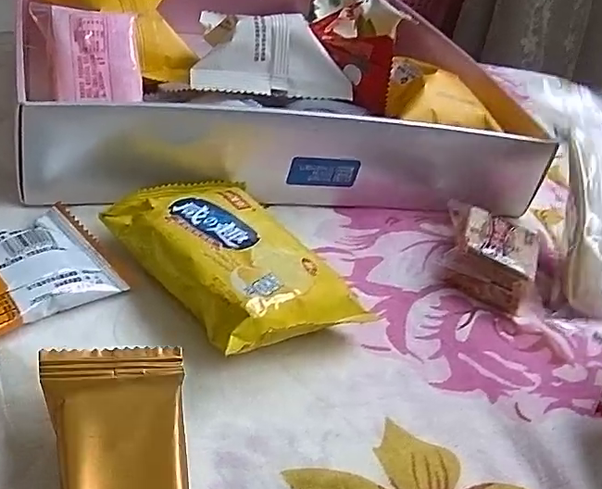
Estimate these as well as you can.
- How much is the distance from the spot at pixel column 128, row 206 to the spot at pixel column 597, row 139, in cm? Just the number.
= 21.4
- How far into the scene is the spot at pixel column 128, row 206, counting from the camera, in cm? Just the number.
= 24.8
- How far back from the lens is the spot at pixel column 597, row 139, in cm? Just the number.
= 30.1
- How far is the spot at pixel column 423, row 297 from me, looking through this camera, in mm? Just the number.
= 276
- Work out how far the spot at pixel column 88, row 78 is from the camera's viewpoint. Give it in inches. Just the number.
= 10.9
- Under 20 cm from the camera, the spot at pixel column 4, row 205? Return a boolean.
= False
